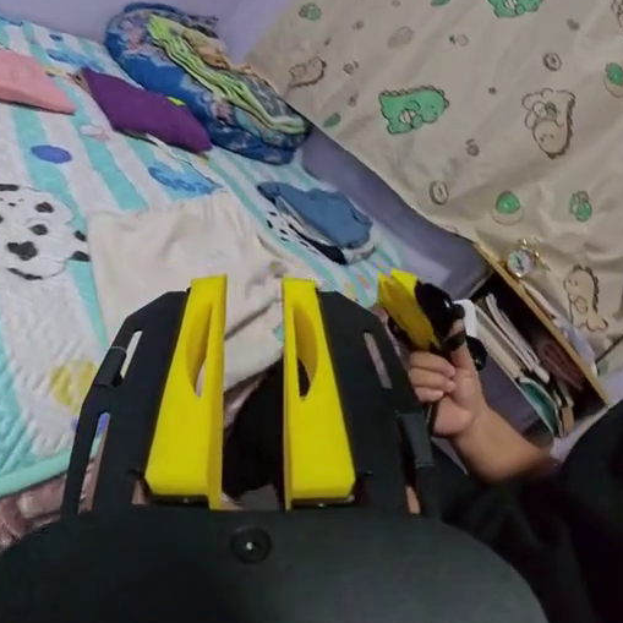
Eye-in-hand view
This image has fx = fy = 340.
Q: Is the spot at 56,36 in excess of 0.57 m from the lens? Answer in JSON.
A: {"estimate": true}
Q: Estimate how far from the lens the spot at 4,104 is. I need it in m. Answer in JSON.
A: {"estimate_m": 0.53}
Q: Give the 3D distance separating the spot at 490,114 and the spot at 56,36. I need it in m. Answer in JSON.
A: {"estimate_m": 2.25}
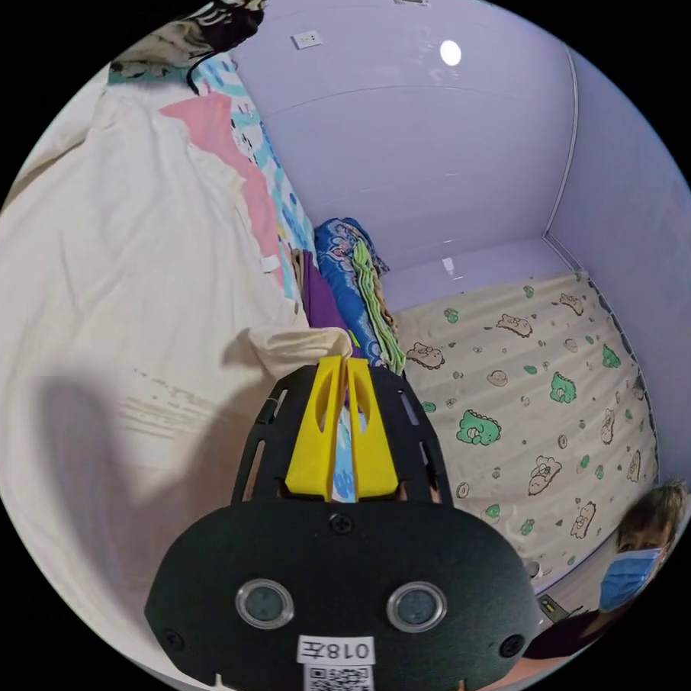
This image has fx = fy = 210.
Q: Is the spot at 414,305 in excess of 0.8 m from the lens? Answer in JSON.
A: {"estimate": true}
Q: Estimate how far from the lens the spot at 457,491 is. I need it in m. Answer in JSON.
A: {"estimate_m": 1.10}
Q: Give the 3D distance separating the spot at 298,273 and the spot at 442,425. I need it in m. Answer in JSON.
A: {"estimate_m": 1.29}
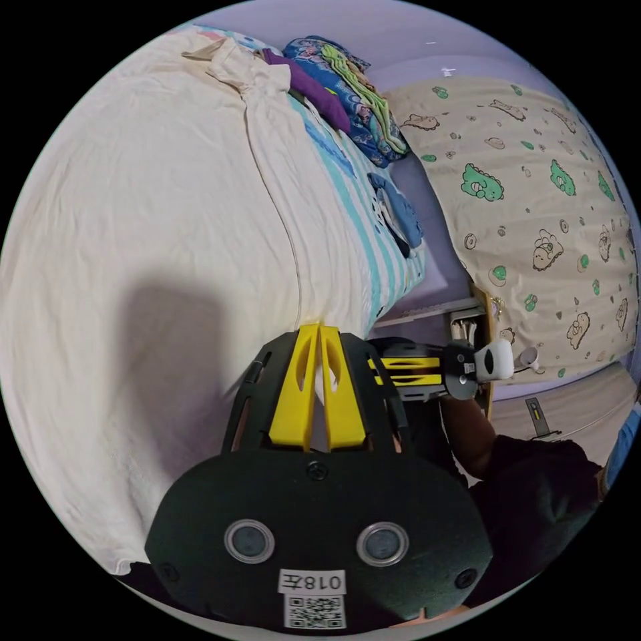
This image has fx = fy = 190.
Q: Is the spot at 466,275 in excess of 0.5 m from the lens? Answer in JSON.
A: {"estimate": true}
Q: Estimate how far from the lens the spot at 421,276 is. I need it in m. Answer in JSON.
A: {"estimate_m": 1.24}
Q: Give the 3D distance separating the spot at 475,251 and the spot at 451,190. I need it in m. Answer in JSON.
A: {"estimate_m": 0.45}
